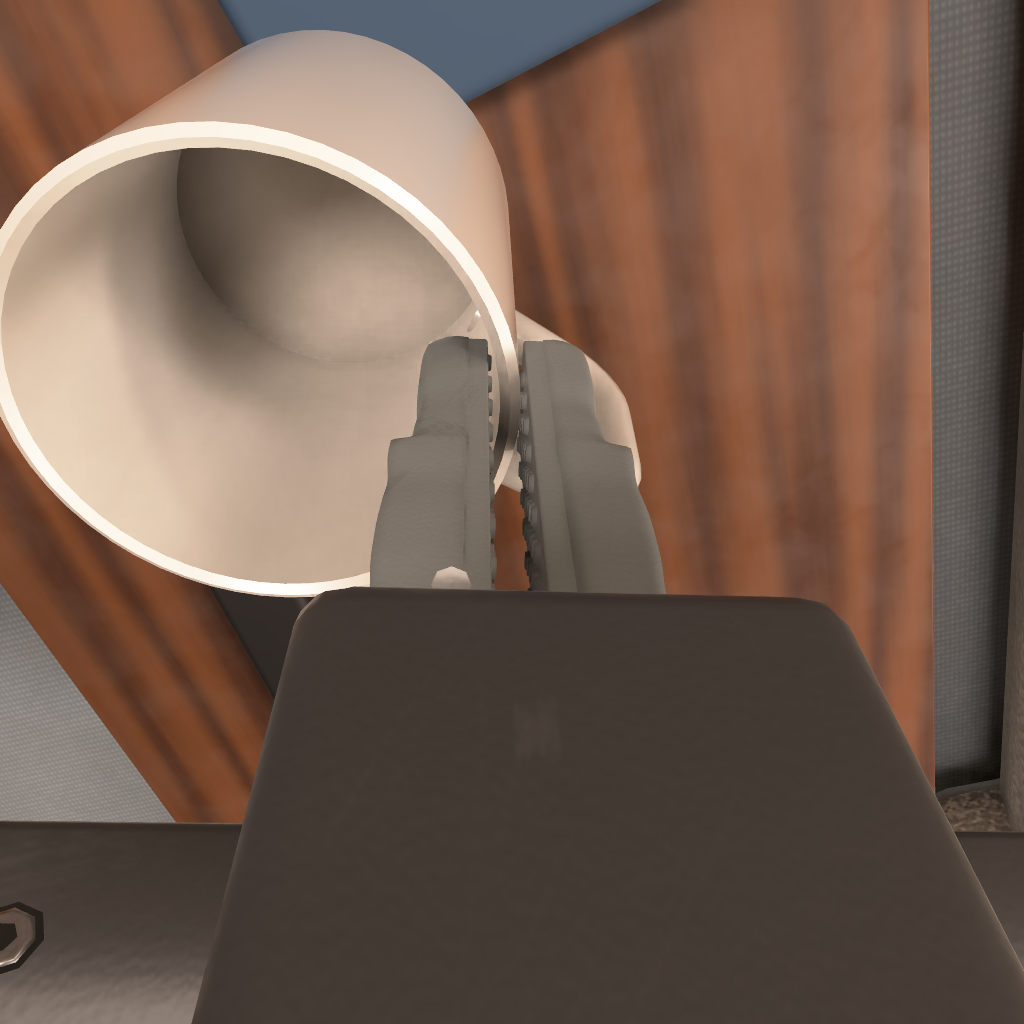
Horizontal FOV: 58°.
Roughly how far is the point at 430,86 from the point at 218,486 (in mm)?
97

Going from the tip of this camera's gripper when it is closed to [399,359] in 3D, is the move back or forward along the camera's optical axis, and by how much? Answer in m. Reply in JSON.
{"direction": "forward", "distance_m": 0.081}

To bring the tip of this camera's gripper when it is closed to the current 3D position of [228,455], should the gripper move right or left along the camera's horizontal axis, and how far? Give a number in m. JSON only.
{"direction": "left", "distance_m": 0.062}

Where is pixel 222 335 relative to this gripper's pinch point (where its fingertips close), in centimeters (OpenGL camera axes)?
(-7.2, 2.1, -6.7)

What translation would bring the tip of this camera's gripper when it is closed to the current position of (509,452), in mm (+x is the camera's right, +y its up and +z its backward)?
(1, -13, 5)

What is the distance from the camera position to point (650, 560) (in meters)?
0.108

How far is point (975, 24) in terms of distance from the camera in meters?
0.811

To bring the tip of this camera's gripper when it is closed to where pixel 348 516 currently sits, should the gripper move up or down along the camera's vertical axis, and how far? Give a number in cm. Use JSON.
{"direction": "down", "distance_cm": 2.5}

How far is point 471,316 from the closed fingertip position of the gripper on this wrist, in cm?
7.2

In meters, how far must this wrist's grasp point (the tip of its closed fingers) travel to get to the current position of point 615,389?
0.060

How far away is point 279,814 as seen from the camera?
0.125ft

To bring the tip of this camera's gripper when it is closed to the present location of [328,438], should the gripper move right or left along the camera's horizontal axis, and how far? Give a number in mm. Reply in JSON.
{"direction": "left", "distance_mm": 43}

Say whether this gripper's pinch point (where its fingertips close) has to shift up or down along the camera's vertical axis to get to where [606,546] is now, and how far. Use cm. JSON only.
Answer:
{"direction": "down", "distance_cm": 2.8}

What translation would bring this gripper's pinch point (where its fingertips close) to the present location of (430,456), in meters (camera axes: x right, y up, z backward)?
(-0.010, -0.016, 0.042)

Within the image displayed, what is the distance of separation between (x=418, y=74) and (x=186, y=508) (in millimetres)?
105

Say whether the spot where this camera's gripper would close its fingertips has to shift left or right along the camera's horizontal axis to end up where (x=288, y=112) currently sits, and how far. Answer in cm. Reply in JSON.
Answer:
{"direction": "left", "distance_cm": 3.2}

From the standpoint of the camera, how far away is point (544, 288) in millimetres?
519

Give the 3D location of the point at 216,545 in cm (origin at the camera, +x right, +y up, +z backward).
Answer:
(-6.0, -0.7, -18.5)

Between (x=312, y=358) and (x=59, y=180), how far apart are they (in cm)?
11.7

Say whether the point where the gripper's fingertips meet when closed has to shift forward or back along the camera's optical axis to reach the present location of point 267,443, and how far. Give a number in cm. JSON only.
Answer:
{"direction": "forward", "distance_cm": 4.9}
